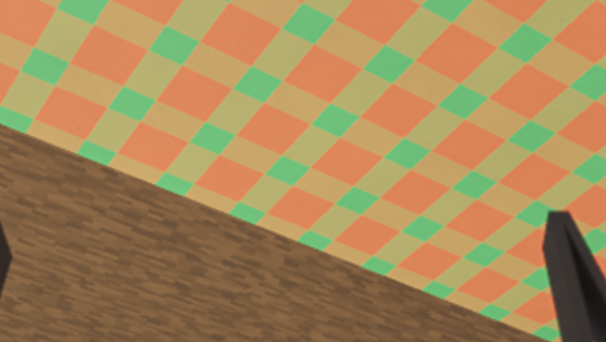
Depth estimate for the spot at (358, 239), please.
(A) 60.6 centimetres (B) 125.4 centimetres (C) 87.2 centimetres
(A) 60.6 centimetres
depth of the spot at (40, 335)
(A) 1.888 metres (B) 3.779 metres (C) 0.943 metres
(A) 1.888 metres
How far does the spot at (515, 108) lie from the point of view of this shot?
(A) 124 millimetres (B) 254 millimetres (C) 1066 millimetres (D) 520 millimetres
(D) 520 millimetres
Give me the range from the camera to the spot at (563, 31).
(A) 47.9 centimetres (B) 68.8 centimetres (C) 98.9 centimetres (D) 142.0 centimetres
(A) 47.9 centimetres
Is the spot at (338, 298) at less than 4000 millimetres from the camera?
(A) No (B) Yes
(B) Yes
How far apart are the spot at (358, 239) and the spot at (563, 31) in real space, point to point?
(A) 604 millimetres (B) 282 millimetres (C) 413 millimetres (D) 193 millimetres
(D) 193 millimetres
